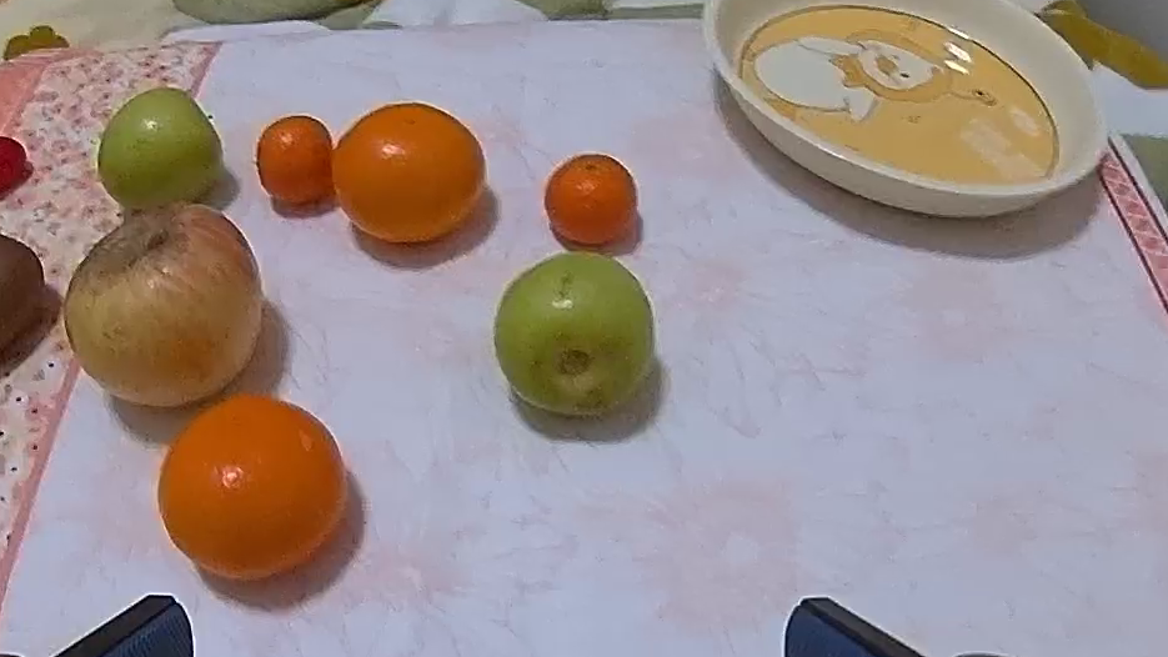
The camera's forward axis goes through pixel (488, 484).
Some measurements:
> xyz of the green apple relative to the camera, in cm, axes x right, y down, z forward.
(2.8, -1.9, 29.0)
